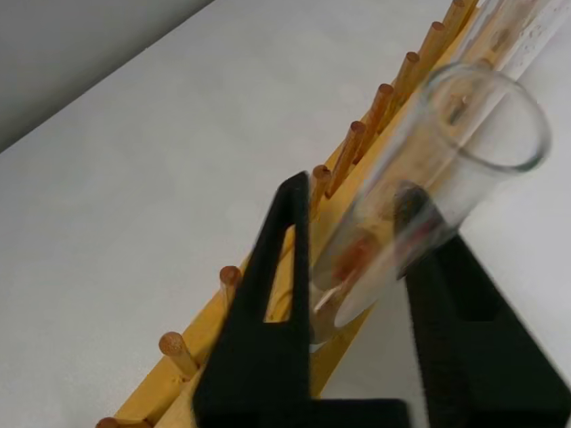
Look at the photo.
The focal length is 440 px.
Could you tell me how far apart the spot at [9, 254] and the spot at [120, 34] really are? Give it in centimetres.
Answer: 15.4 cm.
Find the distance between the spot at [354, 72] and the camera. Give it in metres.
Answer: 0.318 m.
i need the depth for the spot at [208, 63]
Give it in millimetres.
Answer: 312 mm.
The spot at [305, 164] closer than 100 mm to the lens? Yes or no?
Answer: No.
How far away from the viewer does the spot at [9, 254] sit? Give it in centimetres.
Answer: 23.9 cm.
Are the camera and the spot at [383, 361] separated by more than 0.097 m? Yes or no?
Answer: Yes.
